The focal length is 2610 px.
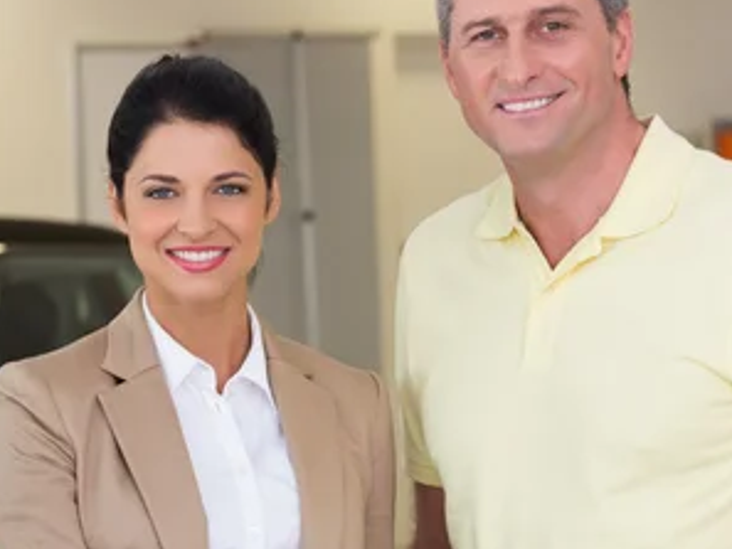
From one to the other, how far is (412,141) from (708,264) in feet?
33.0

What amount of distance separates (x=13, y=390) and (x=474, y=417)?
494mm

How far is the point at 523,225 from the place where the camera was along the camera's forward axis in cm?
283

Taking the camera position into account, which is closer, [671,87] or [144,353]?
[144,353]

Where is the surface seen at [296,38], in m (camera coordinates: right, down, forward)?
(-0.32, -1.09, 12.11)

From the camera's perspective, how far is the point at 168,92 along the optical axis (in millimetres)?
2643

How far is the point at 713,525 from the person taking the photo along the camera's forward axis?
266cm

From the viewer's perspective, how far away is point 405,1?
1262cm

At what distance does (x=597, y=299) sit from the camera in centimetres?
271

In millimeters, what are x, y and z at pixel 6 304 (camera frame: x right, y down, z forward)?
(-892, 74, 6504)

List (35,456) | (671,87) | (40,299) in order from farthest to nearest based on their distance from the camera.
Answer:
(671,87) → (40,299) → (35,456)

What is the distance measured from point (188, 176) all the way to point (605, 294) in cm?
45

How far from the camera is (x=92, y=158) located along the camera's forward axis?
11.5 meters

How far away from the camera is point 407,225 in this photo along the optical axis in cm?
1263

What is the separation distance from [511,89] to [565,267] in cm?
20

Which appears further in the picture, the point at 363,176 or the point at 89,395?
the point at 363,176

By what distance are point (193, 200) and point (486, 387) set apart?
389 mm

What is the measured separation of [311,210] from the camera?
40.2 ft

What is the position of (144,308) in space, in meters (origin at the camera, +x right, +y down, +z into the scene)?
(-0.23, 0.04, 2.72)

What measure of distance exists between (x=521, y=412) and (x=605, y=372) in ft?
0.34

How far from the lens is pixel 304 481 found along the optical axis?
2.62 meters

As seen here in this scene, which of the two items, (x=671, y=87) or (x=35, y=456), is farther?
(x=671, y=87)

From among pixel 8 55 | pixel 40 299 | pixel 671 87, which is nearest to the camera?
pixel 40 299
